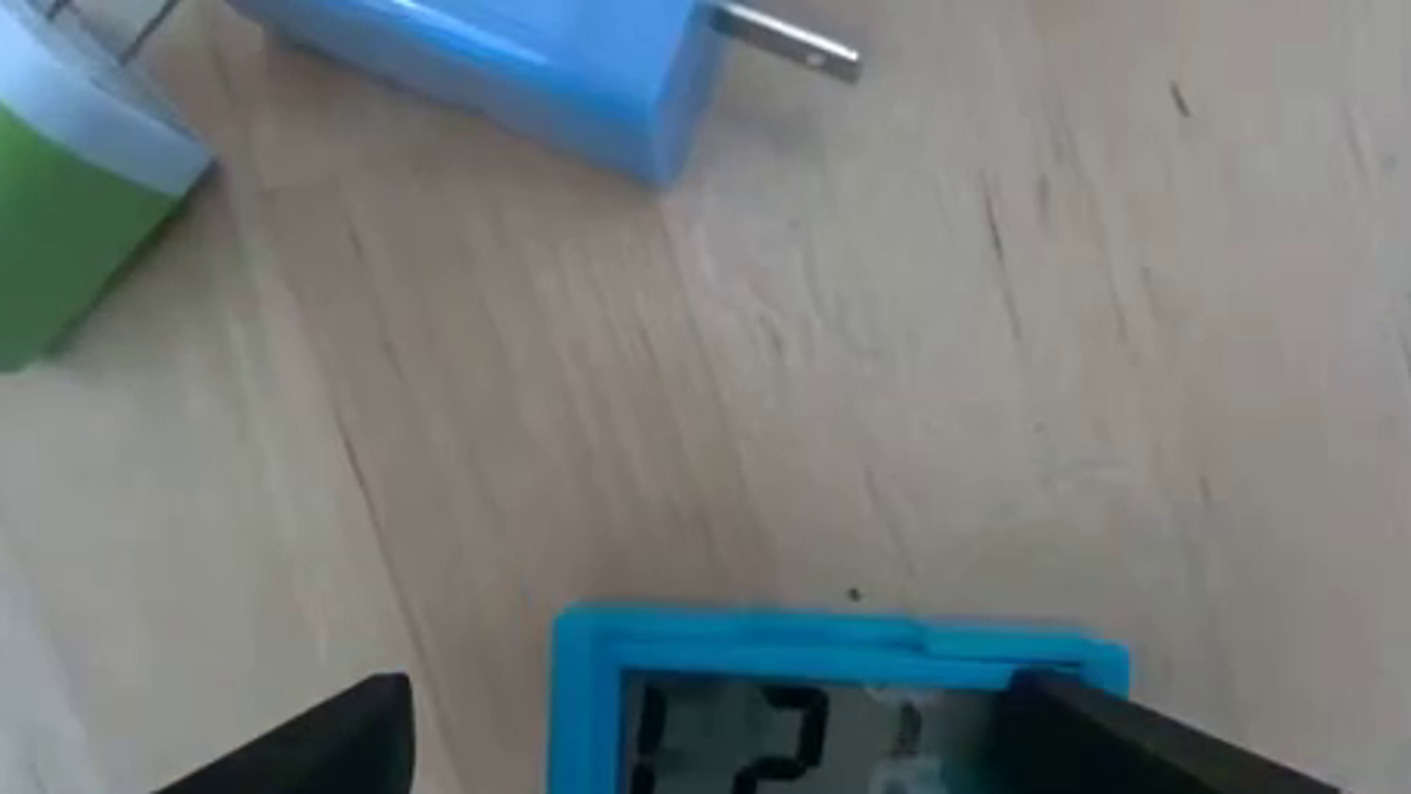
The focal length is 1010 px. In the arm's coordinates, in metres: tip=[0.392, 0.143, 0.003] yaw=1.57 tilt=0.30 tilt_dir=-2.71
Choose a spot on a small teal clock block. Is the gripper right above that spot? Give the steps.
Small teal clock block: at (835, 767)
Going straight down, the gripper lands at: (726, 709)
Gap right in the image ≈ 0.012 m
Gap up in the image ≈ -0.006 m
Image right, in the arm's axes = (cos(yaw), sin(yaw)) = (cos(1.57), sin(1.57)) = (0.001, 1.000)
Image up, in the arm's axes = (-sin(yaw), cos(yaw)) = (-1.000, 0.001)
Move = gap right * image right + gap up * image up = 0.012 * (0.001, 1.000) + (-0.006) * (-1.000, 0.001) = (0.006, 0.012) m
Goal = tip + move = (0.392, 0.143) + (0.006, 0.012) = (0.398, 0.155) m
Distance to move = sqrt(0.006^2 + 0.012^2) = 0.013 m
Lined up (within 0.02 m)? 0.013 < 0.02, so yes
